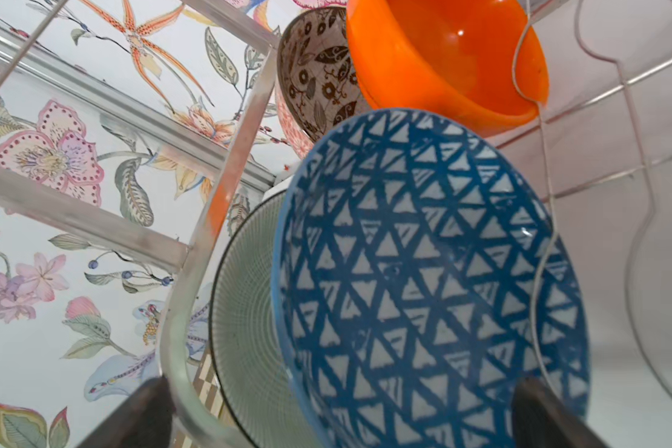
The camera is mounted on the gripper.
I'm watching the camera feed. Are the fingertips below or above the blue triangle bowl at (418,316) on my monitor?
Below.
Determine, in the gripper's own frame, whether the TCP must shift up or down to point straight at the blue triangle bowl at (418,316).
Down.
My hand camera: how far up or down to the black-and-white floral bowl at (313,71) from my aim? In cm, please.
Up 2.2 centimeters.
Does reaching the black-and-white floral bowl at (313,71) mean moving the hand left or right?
Left.
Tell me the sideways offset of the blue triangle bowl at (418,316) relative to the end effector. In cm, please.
Right 3.2 centimeters.
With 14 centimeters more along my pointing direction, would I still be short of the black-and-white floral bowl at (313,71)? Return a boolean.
True
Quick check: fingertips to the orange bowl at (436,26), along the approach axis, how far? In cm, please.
18.4 centimeters.
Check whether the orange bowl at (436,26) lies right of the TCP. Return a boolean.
True
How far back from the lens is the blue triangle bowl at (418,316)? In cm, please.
16.7 centimeters.
